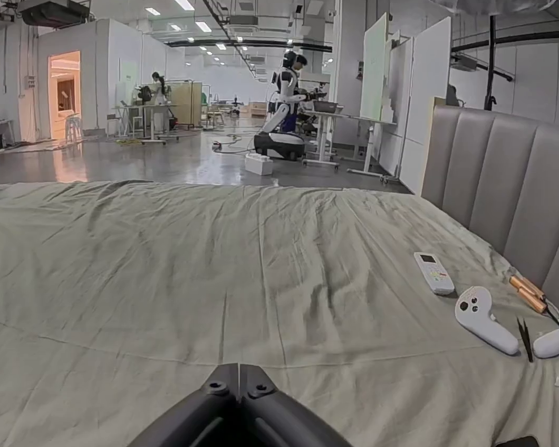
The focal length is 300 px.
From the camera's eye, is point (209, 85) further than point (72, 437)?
Yes

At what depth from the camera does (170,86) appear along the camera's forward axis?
617.6 centimetres

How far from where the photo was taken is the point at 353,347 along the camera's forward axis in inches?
14.04

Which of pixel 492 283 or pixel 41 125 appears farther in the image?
pixel 41 125

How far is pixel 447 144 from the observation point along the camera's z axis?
874mm

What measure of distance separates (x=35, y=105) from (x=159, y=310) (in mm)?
8065

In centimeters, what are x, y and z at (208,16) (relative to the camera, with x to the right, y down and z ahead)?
(-159.6, -522.4, 621.3)

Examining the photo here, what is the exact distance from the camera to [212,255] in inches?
21.28

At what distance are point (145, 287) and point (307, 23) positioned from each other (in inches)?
298.16

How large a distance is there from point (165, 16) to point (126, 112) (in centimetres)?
289.8

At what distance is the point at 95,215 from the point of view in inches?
26.17

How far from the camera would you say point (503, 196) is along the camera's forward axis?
2.068ft

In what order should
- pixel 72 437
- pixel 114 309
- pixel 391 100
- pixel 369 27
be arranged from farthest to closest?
pixel 369 27
pixel 391 100
pixel 114 309
pixel 72 437

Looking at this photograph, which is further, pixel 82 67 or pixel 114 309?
pixel 82 67

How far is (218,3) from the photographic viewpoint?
6.22 meters

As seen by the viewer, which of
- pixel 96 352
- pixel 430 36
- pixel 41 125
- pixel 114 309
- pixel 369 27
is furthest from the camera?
pixel 41 125

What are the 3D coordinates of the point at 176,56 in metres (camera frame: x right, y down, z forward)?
(-2.349, -4.093, 6.240)

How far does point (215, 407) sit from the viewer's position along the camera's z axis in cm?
7.5

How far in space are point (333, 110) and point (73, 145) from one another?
5.07 meters

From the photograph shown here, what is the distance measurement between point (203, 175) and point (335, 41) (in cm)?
405.6

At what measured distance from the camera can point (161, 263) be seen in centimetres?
49.3

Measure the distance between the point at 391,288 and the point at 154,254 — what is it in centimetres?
43.2

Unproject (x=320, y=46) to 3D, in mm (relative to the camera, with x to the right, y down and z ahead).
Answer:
(1077, -4185, 6314)
